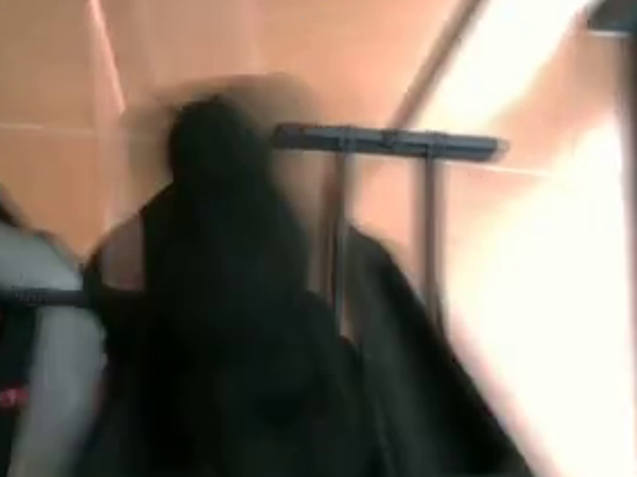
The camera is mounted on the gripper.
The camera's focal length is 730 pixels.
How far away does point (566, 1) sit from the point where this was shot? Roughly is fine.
about 1.4 meters

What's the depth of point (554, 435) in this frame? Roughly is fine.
about 1.2 meters

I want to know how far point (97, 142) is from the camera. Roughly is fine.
about 1.3 meters

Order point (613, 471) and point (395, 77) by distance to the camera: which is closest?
point (613, 471)

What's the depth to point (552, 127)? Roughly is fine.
about 1.4 meters

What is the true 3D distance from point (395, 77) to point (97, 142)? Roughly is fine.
about 0.6 meters

